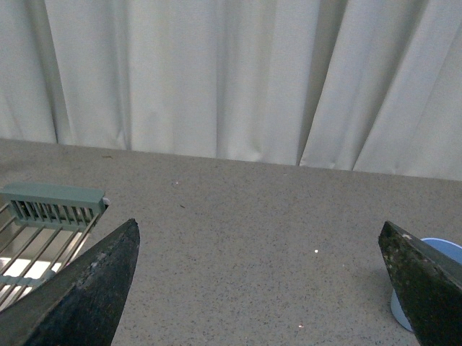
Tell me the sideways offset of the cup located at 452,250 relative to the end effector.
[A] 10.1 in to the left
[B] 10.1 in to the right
[B] 10.1 in to the right
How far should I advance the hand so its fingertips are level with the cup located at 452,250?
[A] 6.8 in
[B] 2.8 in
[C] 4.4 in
[A] 6.8 in
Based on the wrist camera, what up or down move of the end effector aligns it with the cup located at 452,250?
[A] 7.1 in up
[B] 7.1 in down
[B] 7.1 in down
